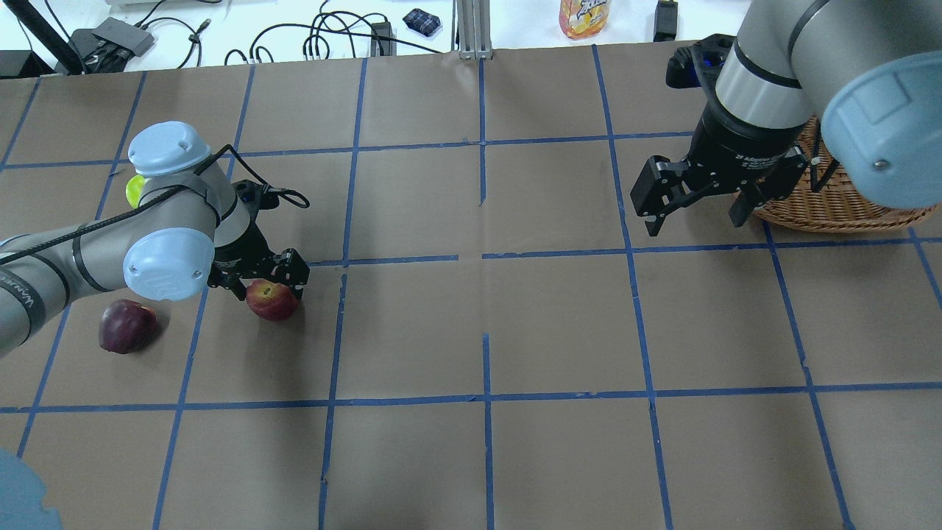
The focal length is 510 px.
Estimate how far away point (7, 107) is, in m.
1.10
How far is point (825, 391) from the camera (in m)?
0.77
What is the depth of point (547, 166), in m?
0.95
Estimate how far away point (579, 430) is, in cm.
76.2
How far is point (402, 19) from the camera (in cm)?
122.7
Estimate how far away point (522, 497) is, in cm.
72.1
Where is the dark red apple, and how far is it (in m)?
(125, 326), 0.797 m
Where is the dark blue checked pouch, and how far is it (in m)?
(425, 23), 1.208 m
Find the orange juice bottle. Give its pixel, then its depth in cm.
(577, 18), 114.6 cm
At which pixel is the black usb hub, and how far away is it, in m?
(118, 34), 1.235 m
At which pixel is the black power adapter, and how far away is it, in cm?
(664, 18), 115.8 cm
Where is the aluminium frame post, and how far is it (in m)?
(472, 16), 0.975 m
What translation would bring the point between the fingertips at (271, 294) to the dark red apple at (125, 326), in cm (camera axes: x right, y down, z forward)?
-21.8, 4.9, -2.2
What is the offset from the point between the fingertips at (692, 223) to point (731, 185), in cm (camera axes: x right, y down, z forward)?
0.5, -3.0, -7.2
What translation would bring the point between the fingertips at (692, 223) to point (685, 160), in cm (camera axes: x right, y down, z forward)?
-4.2, -5.1, -8.3
